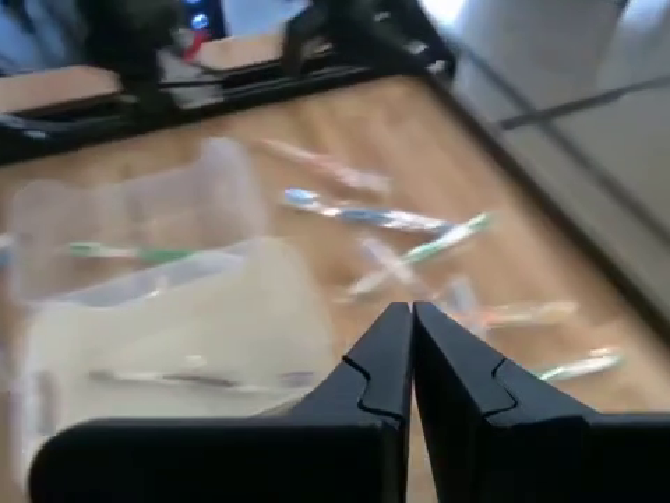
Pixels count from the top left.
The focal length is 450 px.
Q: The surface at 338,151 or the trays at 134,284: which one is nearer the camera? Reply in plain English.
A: Between the surface at 338,151 and the trays at 134,284, the one closer to the camera is the trays at 134,284.
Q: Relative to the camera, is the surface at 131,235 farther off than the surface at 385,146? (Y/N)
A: N.
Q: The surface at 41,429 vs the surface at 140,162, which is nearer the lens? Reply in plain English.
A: Of the surface at 41,429 and the surface at 140,162, the one in front from the camera's view is the surface at 41,429.
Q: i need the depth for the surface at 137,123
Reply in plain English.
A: Judging by eye, the surface at 137,123 is 578 millimeters from the camera.
